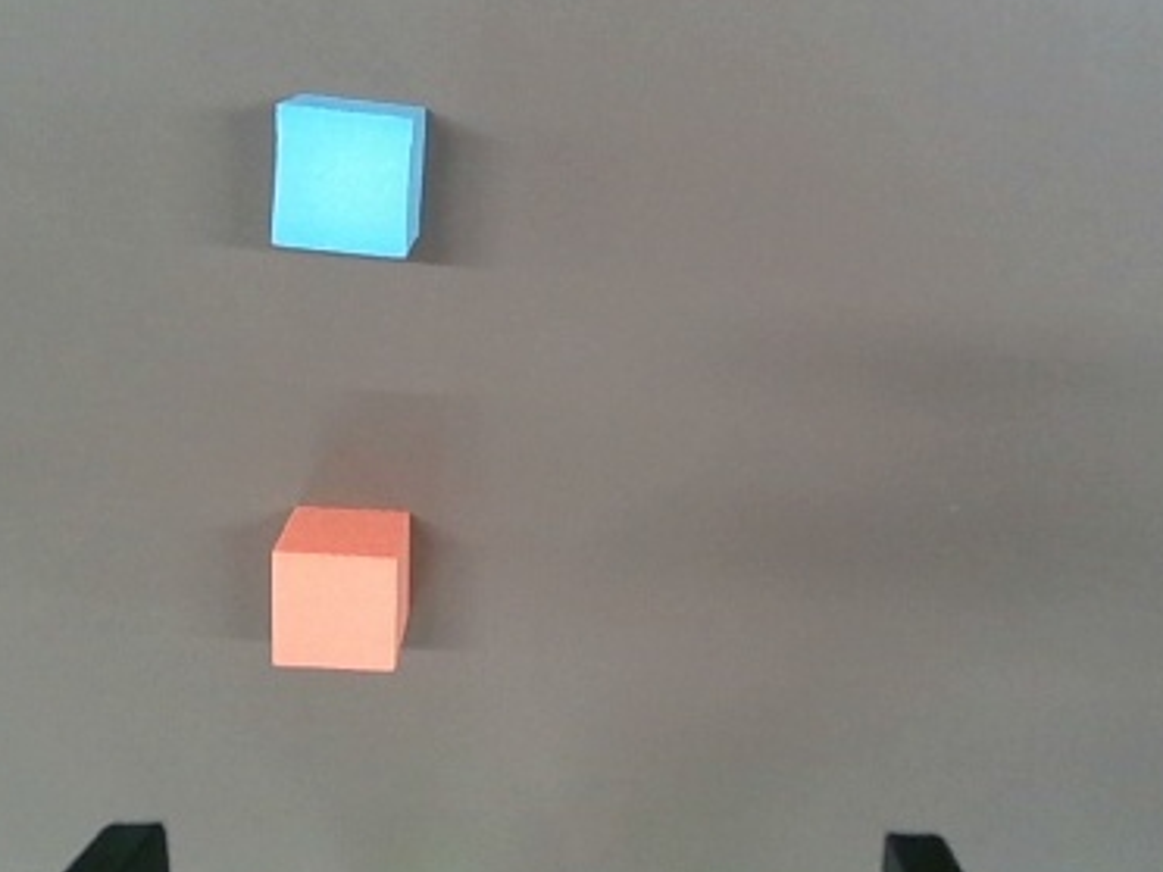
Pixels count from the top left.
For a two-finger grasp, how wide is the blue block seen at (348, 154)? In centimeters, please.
6.1
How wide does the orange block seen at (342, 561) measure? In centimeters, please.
6.6
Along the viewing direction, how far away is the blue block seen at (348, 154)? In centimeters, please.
52.0
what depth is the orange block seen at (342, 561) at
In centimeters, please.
58.3
